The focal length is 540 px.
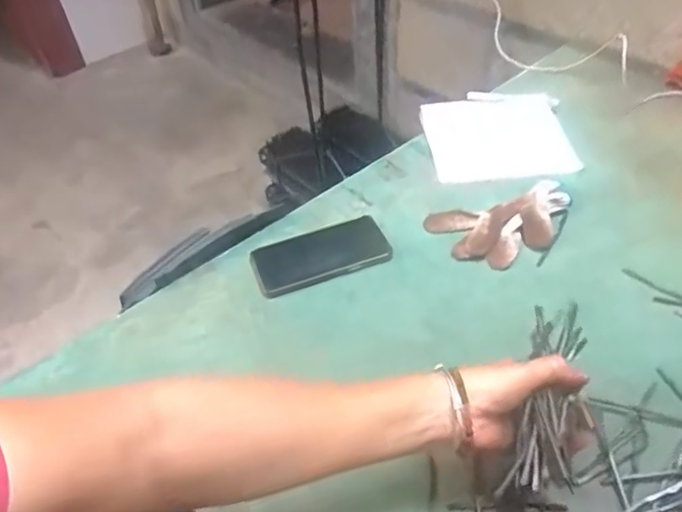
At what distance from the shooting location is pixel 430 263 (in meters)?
0.651

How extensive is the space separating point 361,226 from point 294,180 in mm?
814

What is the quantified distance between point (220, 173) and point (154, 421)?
1.562 metres

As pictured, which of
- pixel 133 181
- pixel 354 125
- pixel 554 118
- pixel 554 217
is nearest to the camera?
pixel 554 217

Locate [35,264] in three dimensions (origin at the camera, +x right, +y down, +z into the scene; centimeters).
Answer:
(-99.5, 2.6, 172.0)

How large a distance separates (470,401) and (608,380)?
21.8cm

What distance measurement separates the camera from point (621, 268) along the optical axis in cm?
61.4

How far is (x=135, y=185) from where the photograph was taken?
1.759 m

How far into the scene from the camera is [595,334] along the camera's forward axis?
566mm

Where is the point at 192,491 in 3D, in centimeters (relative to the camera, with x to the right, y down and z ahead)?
(-8.6, 13.7, 31.0)

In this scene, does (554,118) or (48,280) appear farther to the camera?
(48,280)

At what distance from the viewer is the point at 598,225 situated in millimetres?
650

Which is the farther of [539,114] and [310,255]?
[539,114]

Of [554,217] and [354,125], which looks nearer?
[554,217]

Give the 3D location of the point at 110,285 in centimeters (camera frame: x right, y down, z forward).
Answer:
(-67.5, 8.5, 155.0)

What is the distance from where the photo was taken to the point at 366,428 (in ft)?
1.211

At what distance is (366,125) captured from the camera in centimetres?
147.3

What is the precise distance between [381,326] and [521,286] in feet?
0.550

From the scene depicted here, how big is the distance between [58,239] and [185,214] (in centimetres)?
45.3

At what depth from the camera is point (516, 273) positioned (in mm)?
635

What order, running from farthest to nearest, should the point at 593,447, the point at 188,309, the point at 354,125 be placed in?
1. the point at 354,125
2. the point at 188,309
3. the point at 593,447

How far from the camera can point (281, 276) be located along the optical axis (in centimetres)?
63.7

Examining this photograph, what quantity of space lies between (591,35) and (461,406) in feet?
2.794
